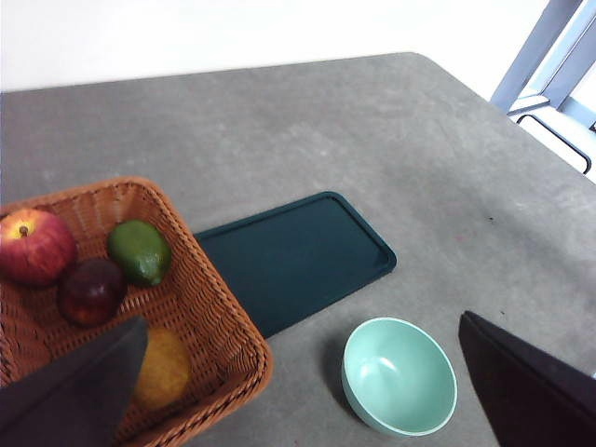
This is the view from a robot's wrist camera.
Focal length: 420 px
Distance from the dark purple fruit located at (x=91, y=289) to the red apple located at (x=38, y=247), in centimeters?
It's about 6.4 centimeters.
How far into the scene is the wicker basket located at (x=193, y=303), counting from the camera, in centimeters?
Somewhere near 44.8 centimeters.
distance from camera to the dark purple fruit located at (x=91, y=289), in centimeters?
I'd estimate 38.8 centimeters.
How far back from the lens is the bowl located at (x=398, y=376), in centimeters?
Roughly 47.8 centimeters from the viewpoint.
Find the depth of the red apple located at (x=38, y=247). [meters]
Depth: 0.393 meters.
